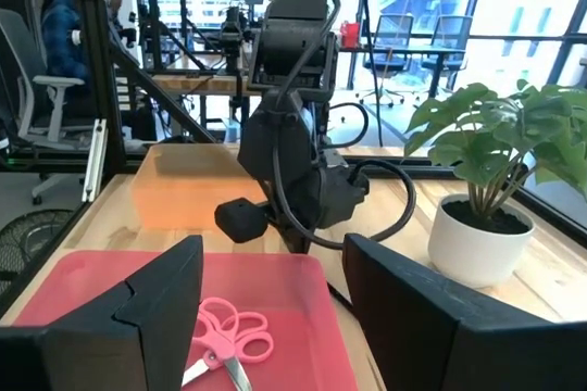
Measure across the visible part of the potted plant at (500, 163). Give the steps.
Real size ≈ 19.9 cm
Edge pixels: (500, 98), (500, 280)
Size in the image = 280 − 98 = 182 px
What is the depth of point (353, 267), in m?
0.101
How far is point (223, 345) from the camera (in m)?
0.318
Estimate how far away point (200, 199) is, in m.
0.493
